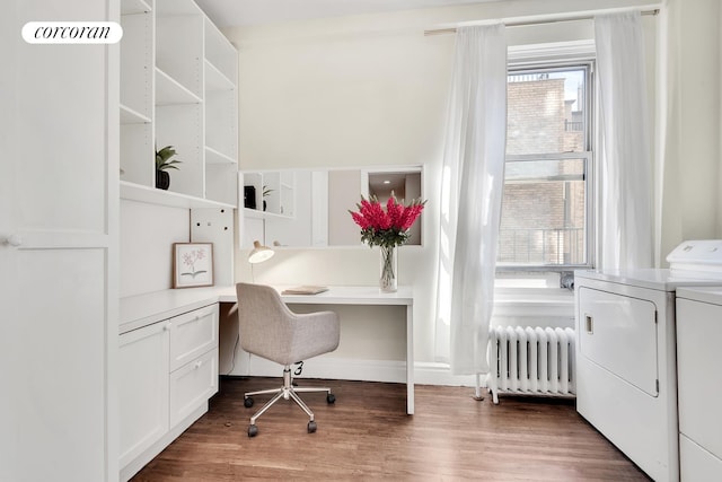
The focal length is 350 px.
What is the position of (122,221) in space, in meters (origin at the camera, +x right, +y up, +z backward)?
(-1.37, 0.11, -1.99)

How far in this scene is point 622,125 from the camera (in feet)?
7.10

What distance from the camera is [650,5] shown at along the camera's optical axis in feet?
7.30

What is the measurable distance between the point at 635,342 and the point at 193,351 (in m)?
2.20

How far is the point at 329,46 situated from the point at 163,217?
173 centimetres

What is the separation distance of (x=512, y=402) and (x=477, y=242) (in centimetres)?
106

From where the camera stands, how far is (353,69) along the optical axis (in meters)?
2.60

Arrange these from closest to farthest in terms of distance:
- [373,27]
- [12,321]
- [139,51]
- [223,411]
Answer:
[12,321] < [139,51] < [223,411] < [373,27]

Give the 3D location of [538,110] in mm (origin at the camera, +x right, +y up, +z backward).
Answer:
(1280, 942, -2500)

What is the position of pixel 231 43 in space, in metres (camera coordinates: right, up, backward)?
(-1.01, 1.55, -2.72)

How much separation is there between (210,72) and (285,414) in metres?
2.32

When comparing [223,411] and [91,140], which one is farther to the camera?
[223,411]

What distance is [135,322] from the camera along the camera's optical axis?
4.92 feet

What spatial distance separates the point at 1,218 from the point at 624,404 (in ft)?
7.95

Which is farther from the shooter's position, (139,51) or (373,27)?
(373,27)

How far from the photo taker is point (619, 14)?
2.21 metres

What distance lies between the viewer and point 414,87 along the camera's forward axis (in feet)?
8.30

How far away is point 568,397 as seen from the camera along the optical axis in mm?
2246

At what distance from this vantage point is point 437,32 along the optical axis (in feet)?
7.97

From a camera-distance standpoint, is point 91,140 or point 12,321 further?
point 91,140

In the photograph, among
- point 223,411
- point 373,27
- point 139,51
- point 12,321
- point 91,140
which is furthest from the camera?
point 373,27

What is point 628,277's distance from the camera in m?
1.66

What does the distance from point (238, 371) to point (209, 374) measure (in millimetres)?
673
